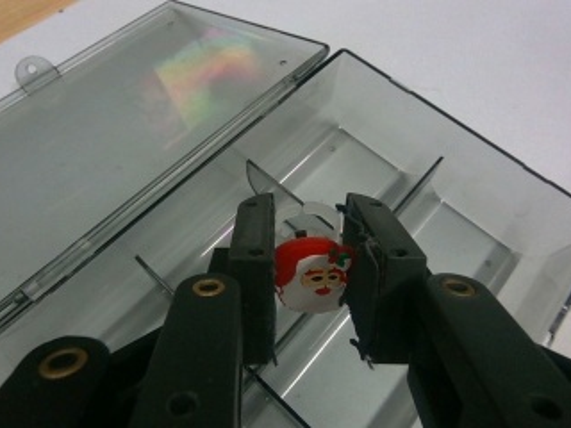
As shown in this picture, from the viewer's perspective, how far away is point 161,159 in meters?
0.188

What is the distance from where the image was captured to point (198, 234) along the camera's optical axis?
0.168 meters

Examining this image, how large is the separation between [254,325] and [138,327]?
0.312 feet

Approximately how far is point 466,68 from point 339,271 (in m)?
0.201

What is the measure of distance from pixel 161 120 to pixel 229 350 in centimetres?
16.8

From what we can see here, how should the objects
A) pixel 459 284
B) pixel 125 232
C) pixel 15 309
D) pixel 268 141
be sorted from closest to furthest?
pixel 459 284, pixel 15 309, pixel 125 232, pixel 268 141

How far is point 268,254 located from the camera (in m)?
0.073

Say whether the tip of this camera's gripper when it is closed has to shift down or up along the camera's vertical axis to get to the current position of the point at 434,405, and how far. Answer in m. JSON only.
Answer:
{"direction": "down", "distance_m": 0.024}

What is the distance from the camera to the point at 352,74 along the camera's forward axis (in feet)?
0.566

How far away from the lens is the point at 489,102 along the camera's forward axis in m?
0.220

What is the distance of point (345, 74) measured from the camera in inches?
6.90

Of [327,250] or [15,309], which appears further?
[15,309]

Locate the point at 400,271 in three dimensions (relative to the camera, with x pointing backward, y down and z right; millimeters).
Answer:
(-71, 11, 21)

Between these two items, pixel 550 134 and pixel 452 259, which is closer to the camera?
pixel 452 259

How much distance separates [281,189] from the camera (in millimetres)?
161

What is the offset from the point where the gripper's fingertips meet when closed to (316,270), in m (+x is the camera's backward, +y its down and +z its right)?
(0.033, 0.004, 0.001)

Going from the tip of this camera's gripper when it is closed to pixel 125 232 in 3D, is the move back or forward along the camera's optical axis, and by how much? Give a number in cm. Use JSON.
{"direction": "forward", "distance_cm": 2.3}

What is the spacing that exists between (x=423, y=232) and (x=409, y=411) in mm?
76

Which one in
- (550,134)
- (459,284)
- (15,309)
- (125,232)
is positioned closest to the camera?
(459,284)

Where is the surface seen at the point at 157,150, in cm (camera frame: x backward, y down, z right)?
(-19.0, -3.1, -6.3)

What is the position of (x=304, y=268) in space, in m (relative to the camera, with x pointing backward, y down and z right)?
(-0.081, 0.011, 0.004)

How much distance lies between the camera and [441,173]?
180 mm

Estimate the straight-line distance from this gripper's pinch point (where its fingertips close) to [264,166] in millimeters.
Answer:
81

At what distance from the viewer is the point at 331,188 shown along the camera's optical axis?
0.189 meters

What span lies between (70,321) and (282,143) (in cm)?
12.1

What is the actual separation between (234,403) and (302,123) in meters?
0.163

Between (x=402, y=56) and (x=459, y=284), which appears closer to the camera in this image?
(x=459, y=284)
